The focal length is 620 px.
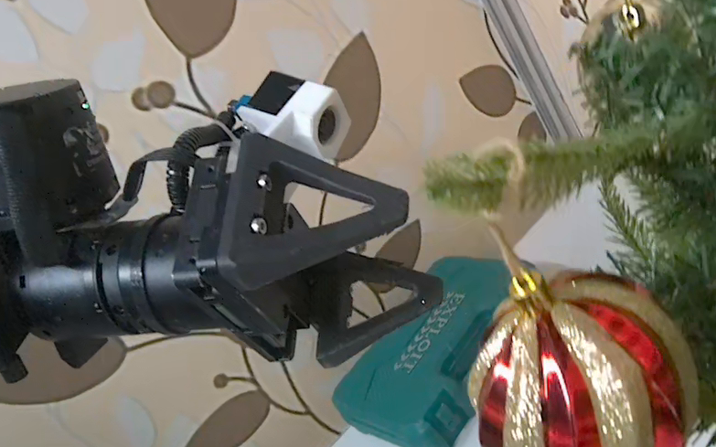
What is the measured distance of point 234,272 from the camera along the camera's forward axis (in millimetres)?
286

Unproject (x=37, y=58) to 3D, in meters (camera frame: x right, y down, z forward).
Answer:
(-0.306, -0.148, 0.720)

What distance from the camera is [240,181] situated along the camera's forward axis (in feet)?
0.979

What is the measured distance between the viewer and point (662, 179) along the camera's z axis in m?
0.227

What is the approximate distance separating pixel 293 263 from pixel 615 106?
15.8 centimetres

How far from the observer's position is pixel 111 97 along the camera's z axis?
0.746m

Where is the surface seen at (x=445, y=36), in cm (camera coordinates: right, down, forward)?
(13.3, -24.2, 88.2)

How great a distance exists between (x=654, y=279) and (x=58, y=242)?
28.8 centimetres

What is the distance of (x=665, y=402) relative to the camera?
0.555ft

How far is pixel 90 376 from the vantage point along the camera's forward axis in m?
0.762

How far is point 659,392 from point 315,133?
296 millimetres

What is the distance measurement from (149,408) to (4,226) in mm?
500

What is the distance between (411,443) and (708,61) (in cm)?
53.4

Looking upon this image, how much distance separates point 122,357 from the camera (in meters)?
0.770

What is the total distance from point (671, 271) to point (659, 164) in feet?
0.145

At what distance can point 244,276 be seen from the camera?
0.945 ft

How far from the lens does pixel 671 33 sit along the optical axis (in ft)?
0.659

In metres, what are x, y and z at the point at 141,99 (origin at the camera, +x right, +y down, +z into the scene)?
(-0.223, -0.121, 0.757)
